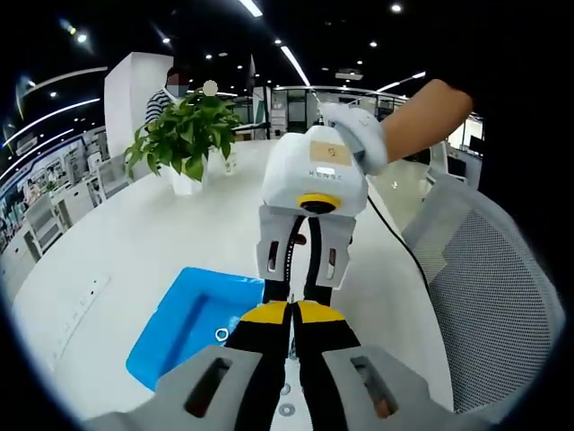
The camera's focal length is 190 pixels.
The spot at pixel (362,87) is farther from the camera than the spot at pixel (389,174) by 138.7 centimetres.
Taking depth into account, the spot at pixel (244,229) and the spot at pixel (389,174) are 380.8 centimetres apart.
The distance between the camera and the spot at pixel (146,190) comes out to 65.1 centimetres.
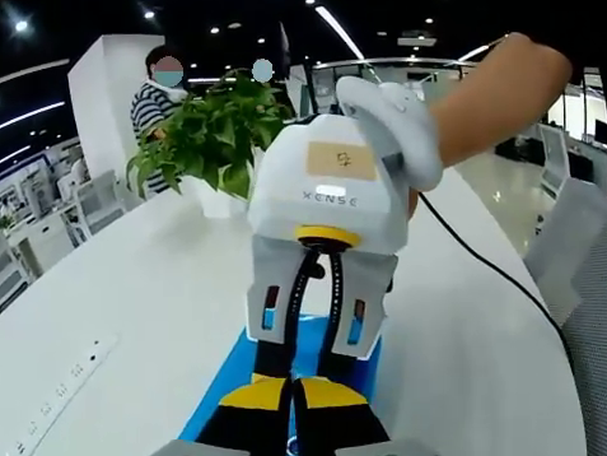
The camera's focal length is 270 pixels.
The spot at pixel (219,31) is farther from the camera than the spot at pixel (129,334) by 300.2 centimetres.
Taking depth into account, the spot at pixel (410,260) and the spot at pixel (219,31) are 459.6 centimetres apart.
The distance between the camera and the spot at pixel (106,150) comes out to 245.1 centimetres.
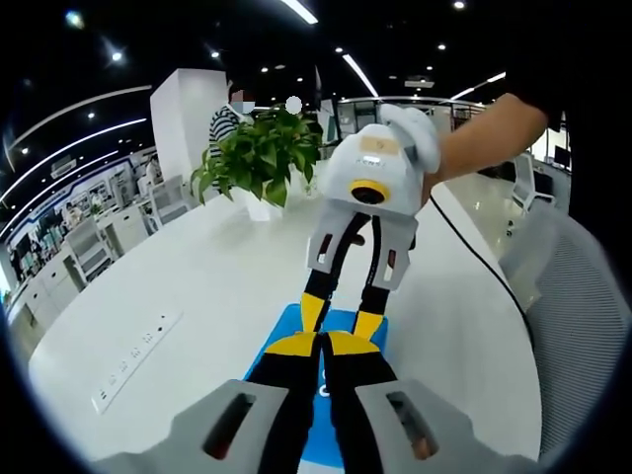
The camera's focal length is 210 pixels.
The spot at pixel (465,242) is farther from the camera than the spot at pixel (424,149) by 27.8 centimetres.
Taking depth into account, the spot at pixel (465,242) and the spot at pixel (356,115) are 610.4 centimetres apart.
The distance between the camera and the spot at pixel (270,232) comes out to 56.6 centimetres.
